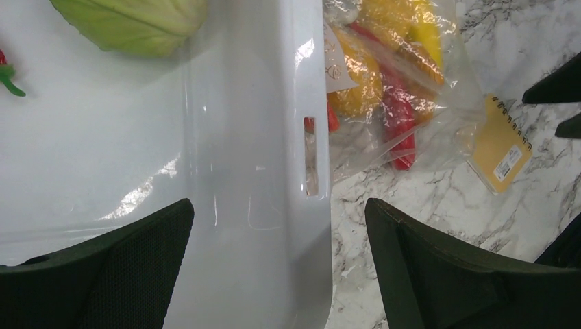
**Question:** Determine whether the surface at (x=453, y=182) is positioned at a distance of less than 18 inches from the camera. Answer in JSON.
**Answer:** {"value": true}

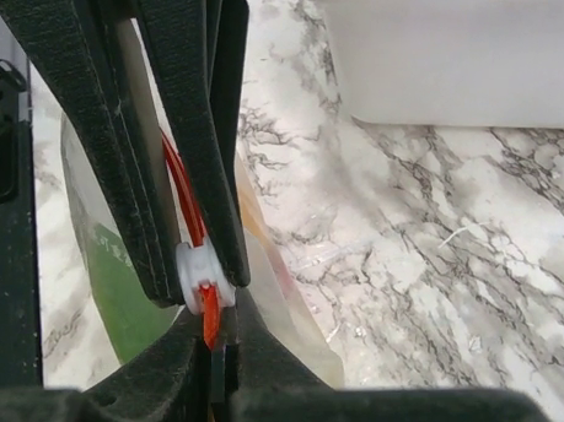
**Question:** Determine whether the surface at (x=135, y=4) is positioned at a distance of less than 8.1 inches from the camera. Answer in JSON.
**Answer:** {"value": true}

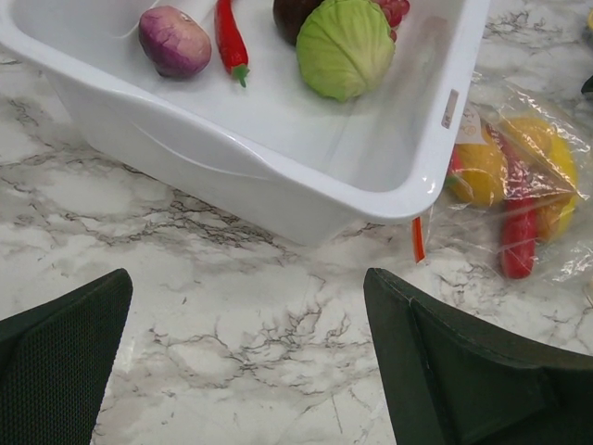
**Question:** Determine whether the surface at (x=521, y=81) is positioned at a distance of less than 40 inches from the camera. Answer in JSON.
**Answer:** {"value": true}

